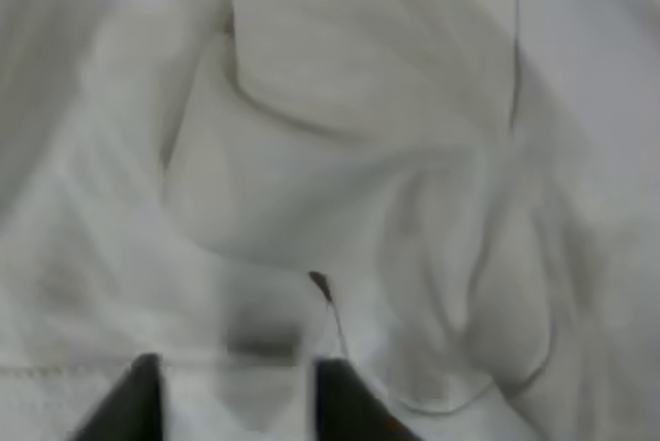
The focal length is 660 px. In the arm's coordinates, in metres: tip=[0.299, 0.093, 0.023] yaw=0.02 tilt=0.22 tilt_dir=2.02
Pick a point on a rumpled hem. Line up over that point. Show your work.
Rumpled hem: at (19, 389)
Where the gripper would land: (268, 295)
Offset right in the picture ≈ -0.051 m
Offset up in the picture ≈ -0.024 m
Picture right, in the arm's axes = (cos(yaw), sin(yaw)) = (cos(0.02), sin(0.02)) = (1.000, 0.020)
Picture up, in the arm's axes = (-sin(yaw), cos(yaw)) = (-0.020, 1.000)
Move = offset right × picture right + offset up × picture up = -0.051 × (1.000, 0.020) + (-0.024) × (-0.020, 1.000) = (-0.051, -0.025) m
Target = tip + move = (0.299, 0.093) + (-0.051, -0.025) = (0.248, 0.068) m
Length of the move = √((-0.051)² + (-0.025)²) = 0.057 m
Lined up already (within 0.02 m)? 0.057 ≥ 0.02, so no
